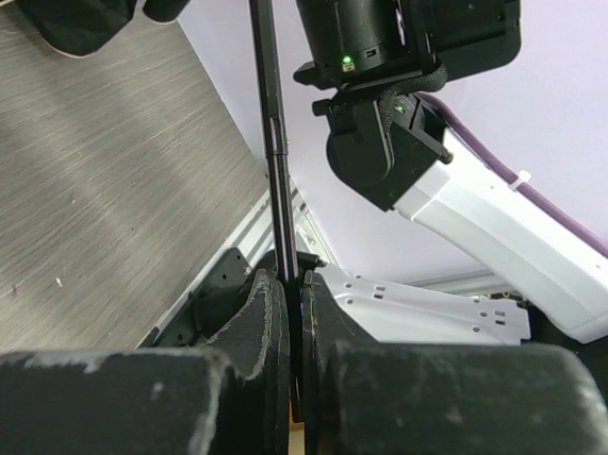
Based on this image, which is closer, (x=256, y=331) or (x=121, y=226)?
(x=256, y=331)

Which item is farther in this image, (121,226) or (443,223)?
(121,226)

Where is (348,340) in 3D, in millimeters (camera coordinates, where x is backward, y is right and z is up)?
(-84, 9, -23)

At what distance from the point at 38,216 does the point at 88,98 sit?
0.139 metres

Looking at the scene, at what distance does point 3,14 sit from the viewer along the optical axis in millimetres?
365

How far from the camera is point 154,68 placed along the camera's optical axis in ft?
1.662

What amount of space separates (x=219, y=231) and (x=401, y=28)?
1.202 ft

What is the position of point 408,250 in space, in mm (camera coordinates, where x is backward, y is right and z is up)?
(-730, 182, -40)

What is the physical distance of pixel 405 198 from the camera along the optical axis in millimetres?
283

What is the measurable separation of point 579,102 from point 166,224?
522 mm

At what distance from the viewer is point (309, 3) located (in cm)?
23.3

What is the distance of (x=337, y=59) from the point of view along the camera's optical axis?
244 millimetres

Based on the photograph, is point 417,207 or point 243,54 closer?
point 417,207

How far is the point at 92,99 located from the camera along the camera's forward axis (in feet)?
1.387

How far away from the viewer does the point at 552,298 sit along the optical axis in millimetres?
297

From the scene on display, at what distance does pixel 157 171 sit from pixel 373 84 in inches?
12.16

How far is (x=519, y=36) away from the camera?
217 millimetres

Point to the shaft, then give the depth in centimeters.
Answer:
(273, 134), 13.2 centimeters
